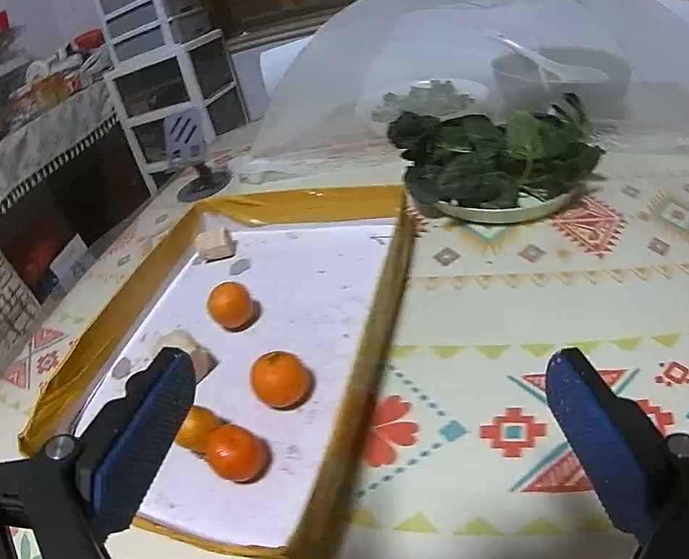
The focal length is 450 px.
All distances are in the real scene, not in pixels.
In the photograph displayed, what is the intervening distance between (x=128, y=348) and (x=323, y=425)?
201mm

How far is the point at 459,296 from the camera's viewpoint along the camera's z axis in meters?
0.321

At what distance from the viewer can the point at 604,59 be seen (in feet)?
1.472

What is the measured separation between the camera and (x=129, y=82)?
1.383m

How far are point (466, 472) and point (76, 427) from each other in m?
0.285

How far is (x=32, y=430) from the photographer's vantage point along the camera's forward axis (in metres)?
0.247

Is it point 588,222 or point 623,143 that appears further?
point 623,143

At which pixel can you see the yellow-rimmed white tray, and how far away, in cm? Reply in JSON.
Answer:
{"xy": [368, 335], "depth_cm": 26.3}

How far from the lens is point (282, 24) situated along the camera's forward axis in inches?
57.64

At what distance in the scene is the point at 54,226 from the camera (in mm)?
1434

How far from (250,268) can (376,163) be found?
21.4cm

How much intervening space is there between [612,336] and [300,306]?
0.763ft

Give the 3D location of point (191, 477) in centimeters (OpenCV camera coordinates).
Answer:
(-9.6, 12.5, 24.7)

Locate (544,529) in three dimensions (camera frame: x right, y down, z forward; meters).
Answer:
(0.096, 0.128, 0.179)

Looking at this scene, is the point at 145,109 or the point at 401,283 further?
the point at 145,109

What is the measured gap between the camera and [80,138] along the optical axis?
4.278ft

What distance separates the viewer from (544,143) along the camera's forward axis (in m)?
0.352

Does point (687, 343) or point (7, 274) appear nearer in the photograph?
point (687, 343)
